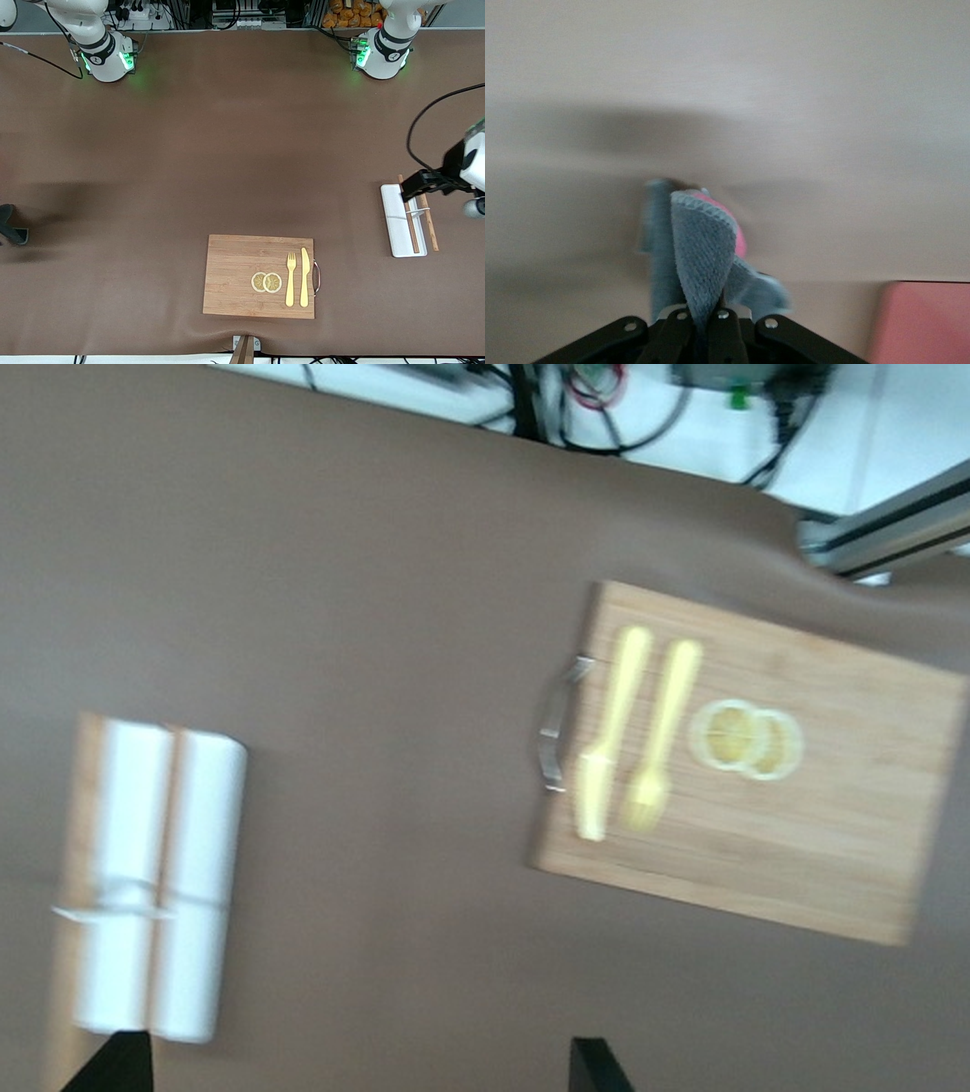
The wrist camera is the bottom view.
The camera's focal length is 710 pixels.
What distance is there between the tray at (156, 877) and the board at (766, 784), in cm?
About 48.3 centimetres, straight-line.
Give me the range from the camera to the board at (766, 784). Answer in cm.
58.5 centimetres from the camera.
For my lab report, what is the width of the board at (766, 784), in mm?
Just about 242 millimetres.
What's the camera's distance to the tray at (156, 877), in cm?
Approximately 45.7 centimetres.
